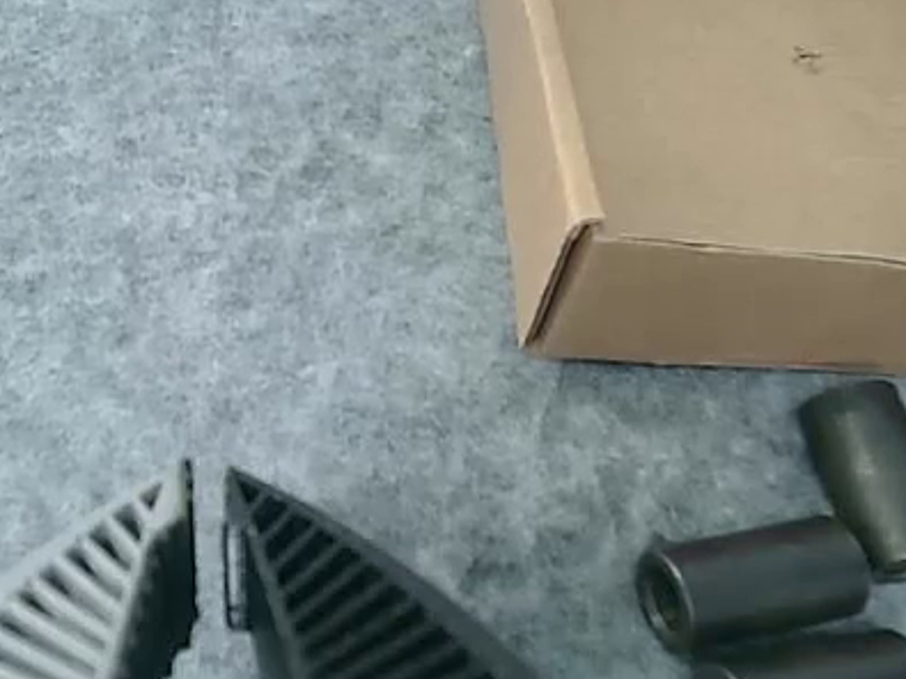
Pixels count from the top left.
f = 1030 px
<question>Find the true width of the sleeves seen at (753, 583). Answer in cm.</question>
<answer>1.7cm</answer>
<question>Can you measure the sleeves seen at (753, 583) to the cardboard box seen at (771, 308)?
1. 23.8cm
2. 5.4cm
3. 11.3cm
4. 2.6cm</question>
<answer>2. 5.4cm</answer>
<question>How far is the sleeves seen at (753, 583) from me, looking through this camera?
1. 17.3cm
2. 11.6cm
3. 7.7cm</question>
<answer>1. 17.3cm</answer>
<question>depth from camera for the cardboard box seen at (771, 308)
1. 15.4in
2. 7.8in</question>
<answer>2. 7.8in</answer>
